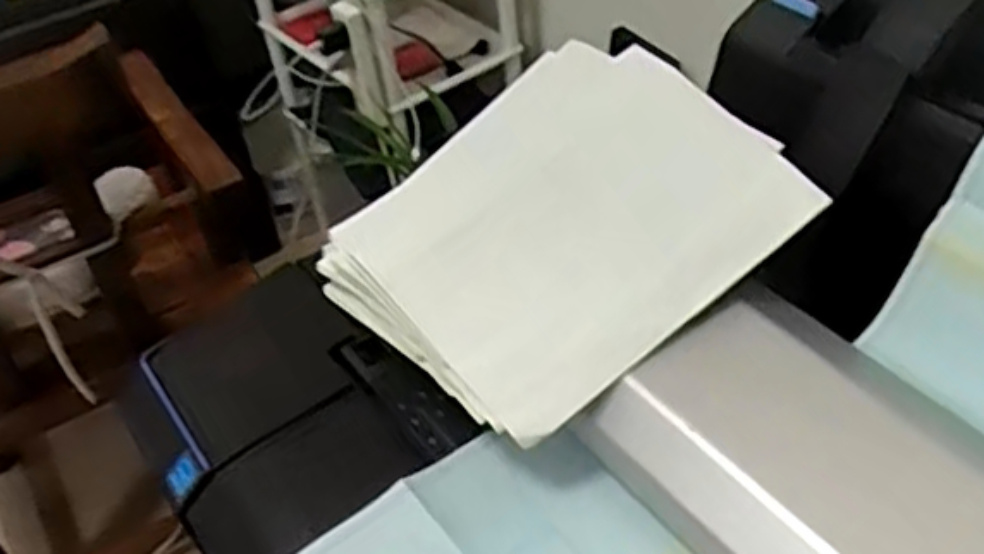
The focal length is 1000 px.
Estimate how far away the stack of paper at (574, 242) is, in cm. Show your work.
Edge pixels: (409, 359), (717, 103)
Physical size ≈ 31.4 cm
Size in pixels = sqrt((717 - 409)^2 + (359 - 103)^2) = 400 px
Distance from the camera = focal length * physical size / size in pixels = 1000 * 31.4 / 400 = 78.5 cm
